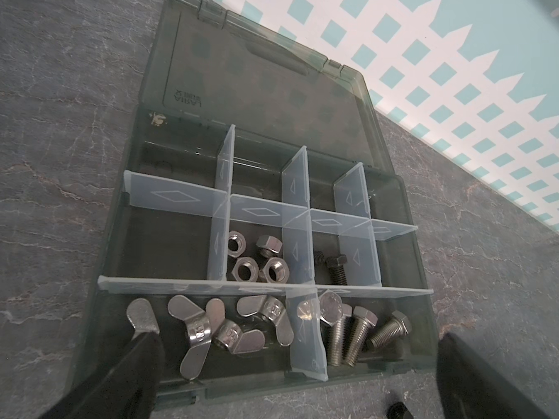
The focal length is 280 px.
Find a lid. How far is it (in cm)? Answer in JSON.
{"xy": [228, 72], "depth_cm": 33.5}
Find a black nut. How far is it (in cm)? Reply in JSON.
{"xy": [399, 416], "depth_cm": 26.1}
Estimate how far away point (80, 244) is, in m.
0.207
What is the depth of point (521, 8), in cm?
36.5
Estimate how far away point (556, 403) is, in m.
0.405
